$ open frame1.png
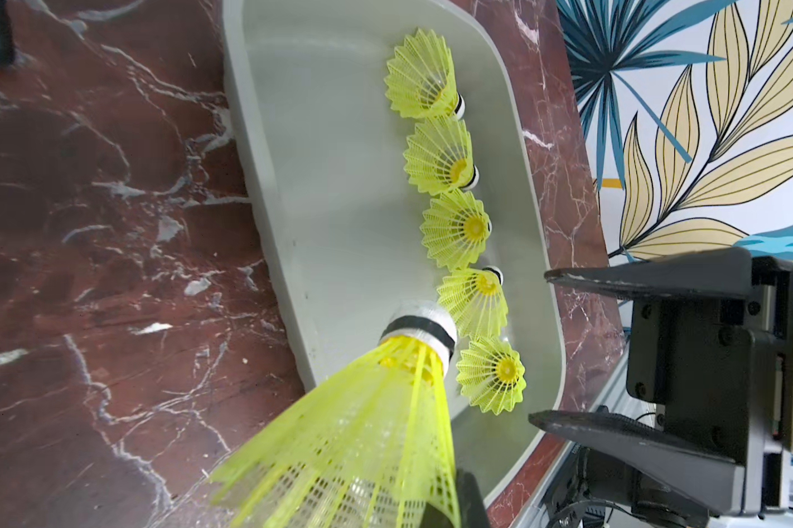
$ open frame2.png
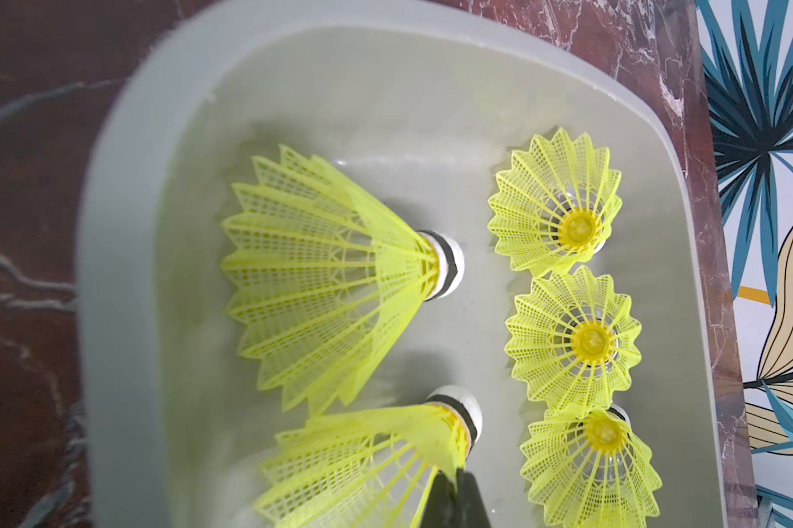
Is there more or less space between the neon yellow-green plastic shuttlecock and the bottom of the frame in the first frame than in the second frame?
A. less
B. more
A.
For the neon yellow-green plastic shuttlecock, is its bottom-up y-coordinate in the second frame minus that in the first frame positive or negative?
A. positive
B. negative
A.
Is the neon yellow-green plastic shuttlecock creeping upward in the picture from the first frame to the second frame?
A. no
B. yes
B.
